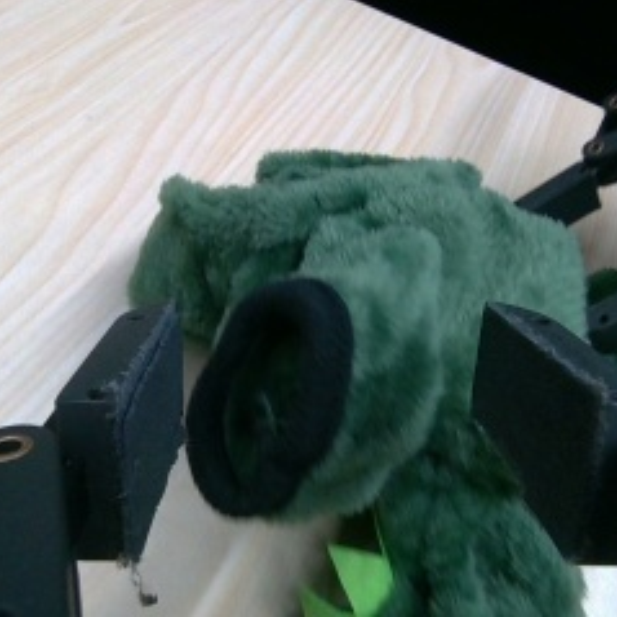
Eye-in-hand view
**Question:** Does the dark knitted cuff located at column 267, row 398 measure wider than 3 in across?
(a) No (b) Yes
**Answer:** a

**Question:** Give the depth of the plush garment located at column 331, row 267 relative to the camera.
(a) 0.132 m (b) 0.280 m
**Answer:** a

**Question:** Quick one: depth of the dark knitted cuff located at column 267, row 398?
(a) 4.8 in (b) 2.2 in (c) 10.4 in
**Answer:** a

